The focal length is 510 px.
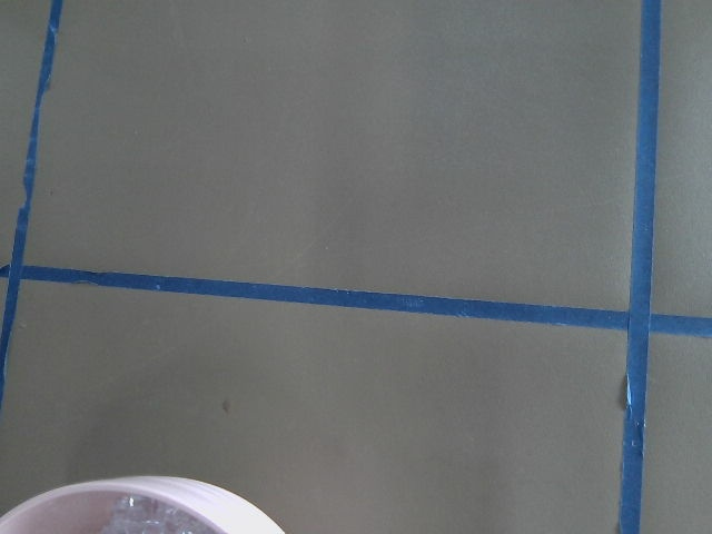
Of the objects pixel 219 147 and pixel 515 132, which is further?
pixel 219 147

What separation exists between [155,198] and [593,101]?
28.0cm

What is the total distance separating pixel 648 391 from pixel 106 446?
0.329m

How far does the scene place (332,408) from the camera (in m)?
0.307

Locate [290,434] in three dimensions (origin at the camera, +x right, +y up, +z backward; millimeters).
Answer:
(-40, -102, -311)

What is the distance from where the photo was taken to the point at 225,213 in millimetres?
334

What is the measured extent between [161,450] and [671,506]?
0.965 ft

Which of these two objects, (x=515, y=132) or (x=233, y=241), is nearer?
(x=515, y=132)

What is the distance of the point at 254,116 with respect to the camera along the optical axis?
0.337 metres

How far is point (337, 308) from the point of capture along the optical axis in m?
0.313

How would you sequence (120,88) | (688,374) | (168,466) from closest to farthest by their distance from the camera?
(688,374)
(168,466)
(120,88)

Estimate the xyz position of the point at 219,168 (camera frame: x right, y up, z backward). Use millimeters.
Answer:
(-90, 64, -338)

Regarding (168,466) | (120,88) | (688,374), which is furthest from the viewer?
(120,88)

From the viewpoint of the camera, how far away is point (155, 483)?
0.235 m

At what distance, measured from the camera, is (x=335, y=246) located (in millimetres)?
317

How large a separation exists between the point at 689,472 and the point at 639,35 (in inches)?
9.51

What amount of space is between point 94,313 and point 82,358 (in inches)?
1.23

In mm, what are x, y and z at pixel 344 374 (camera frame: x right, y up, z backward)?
(-8, -65, -308)

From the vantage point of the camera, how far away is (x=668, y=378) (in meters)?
0.273

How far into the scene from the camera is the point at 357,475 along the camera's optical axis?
300 millimetres

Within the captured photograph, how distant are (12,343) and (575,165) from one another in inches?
15.21

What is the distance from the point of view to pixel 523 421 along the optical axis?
285 millimetres

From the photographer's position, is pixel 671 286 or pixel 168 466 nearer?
pixel 671 286
